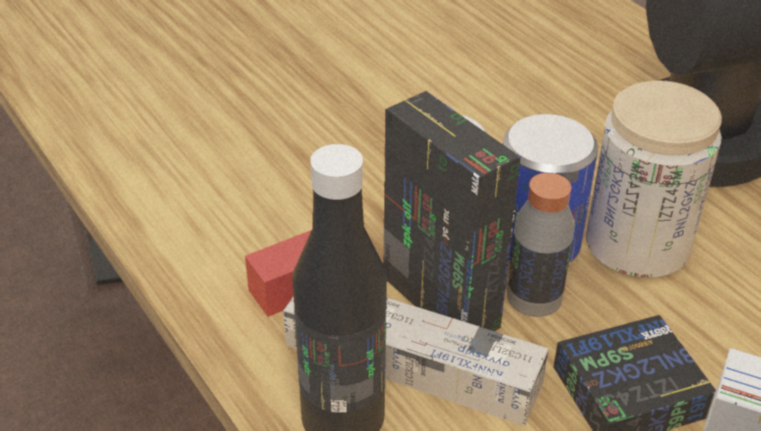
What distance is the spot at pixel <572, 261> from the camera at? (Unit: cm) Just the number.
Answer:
89.4
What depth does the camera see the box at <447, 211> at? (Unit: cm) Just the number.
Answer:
75.6
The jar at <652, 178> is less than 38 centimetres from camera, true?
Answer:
no
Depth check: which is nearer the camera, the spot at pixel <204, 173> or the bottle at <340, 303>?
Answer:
bottle at <340, 303>
